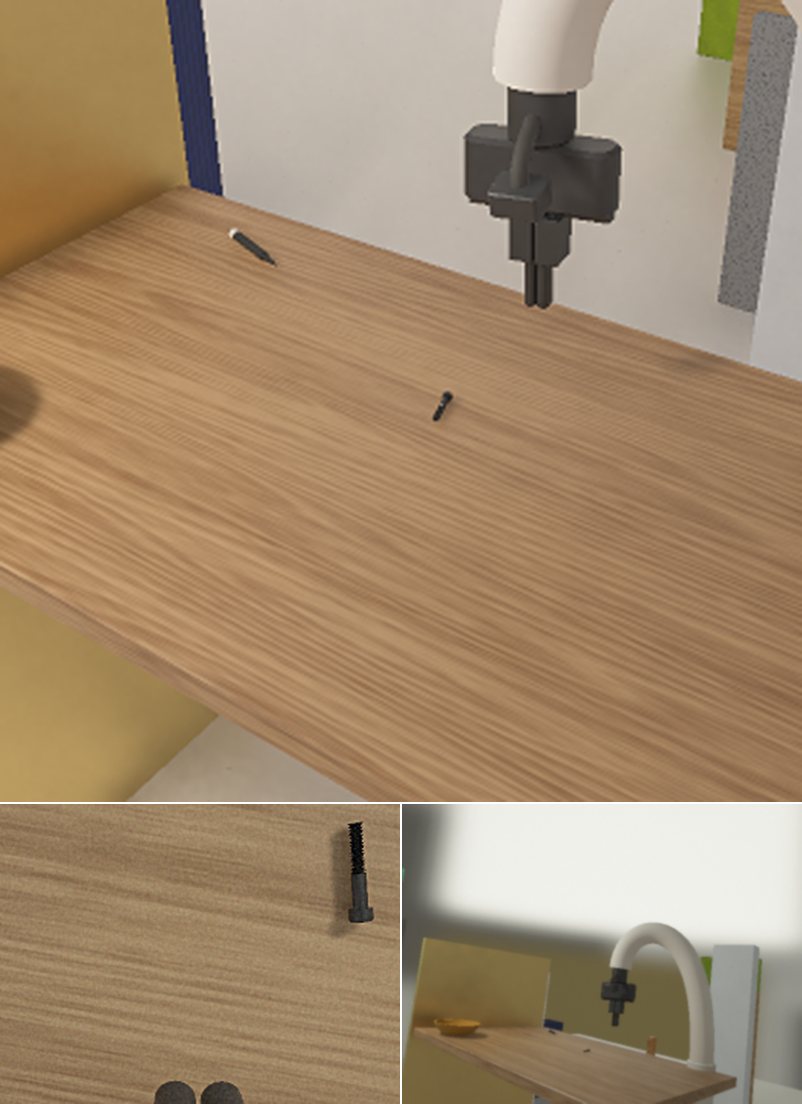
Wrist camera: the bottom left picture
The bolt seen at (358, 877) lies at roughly 20.0 centimeters from the camera.
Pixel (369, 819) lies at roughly 20.4 centimeters from the camera.
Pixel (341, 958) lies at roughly 21.3 centimeters from the camera.
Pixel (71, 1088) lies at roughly 21.7 centimeters from the camera.
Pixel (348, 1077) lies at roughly 22.1 centimeters from the camera.
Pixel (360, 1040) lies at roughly 21.9 centimeters from the camera.
